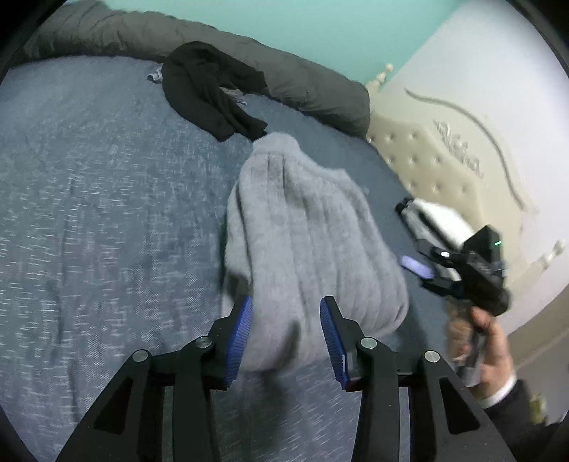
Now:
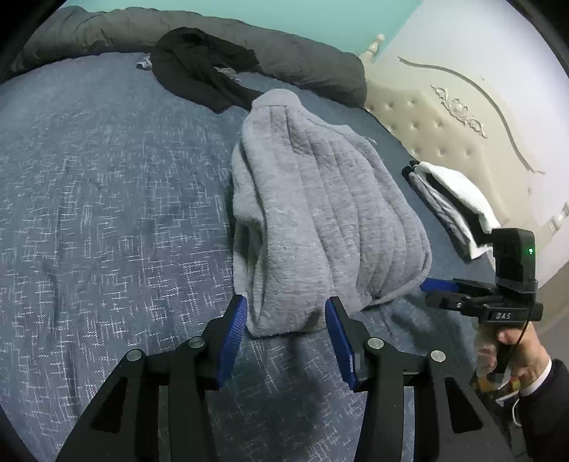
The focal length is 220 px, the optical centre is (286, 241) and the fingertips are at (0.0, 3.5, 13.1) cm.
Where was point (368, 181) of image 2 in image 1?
[351, 241]
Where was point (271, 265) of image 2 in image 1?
[255, 316]
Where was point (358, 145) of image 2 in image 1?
[349, 195]
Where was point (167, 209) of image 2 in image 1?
[165, 246]
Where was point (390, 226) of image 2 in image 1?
[366, 285]
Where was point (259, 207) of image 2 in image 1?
[248, 263]
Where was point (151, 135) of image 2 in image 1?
[154, 161]
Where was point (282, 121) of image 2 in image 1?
[279, 171]
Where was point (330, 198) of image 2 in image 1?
[315, 256]
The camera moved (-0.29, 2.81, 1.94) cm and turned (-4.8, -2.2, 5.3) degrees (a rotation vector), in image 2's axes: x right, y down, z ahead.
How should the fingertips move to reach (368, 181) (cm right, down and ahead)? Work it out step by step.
In image 1: (351, 241)
Lens distortion: too large to triangulate
Estimated depth ≈ 18.7 cm
Right of the camera ≈ 7.5 cm
Down from the camera ≈ -5.5 cm
Offset = (right, down, depth) - fingertips = (7.5, -5.5, 18.7) - (0.0, 3.5, 13.1) = (7.5, -9.0, 5.6) cm
Is that point where the fingertips would close? no
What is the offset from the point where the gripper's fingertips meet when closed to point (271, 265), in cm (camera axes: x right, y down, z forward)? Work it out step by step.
In image 1: (255, 316)
Lens distortion: too large to triangulate
Estimated depth ≈ 13.6 cm
Right of the camera = (x - centre x) × depth / focal length = (271 - 286) × 13.6 / 220 = -0.9 cm
Down from the camera = (y - centre y) × depth / focal length = (265 - 241) × 13.6 / 220 = 1.5 cm
Offset = (right, down, depth) - fingertips = (-0.9, 1.5, 13.6) - (0.0, 3.5, 13.1) = (-0.9, -2.0, 0.5) cm
Is that point where the fingertips would close? maybe
